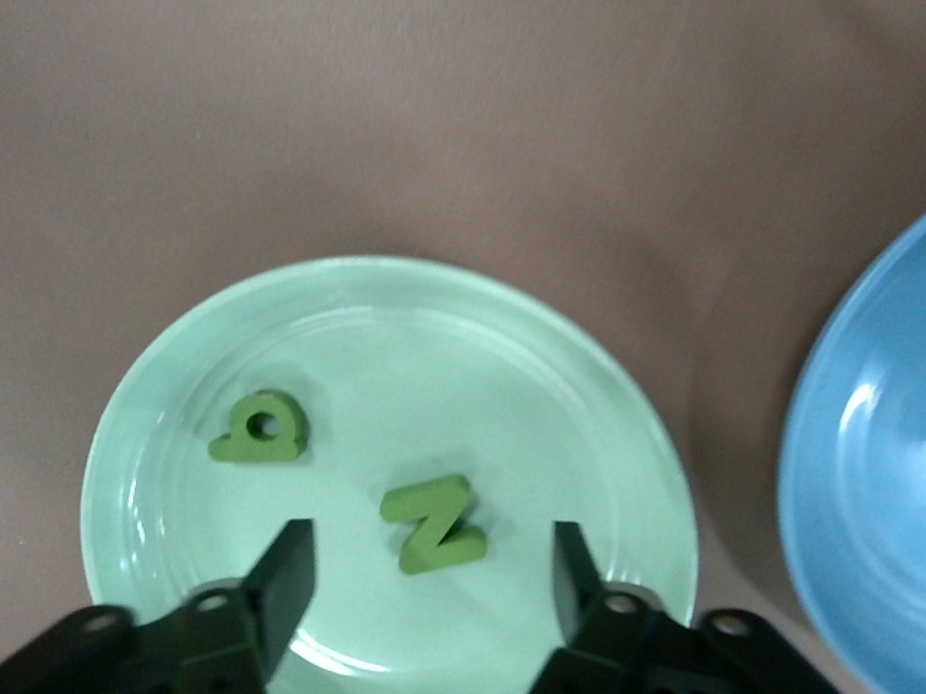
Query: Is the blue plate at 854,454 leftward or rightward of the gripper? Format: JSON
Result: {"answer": "right"}
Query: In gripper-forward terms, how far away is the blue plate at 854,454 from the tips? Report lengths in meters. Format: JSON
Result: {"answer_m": 0.018}
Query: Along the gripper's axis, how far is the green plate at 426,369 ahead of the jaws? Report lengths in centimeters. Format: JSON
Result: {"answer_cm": 2.7}
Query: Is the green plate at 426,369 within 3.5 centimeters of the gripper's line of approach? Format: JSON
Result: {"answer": false}
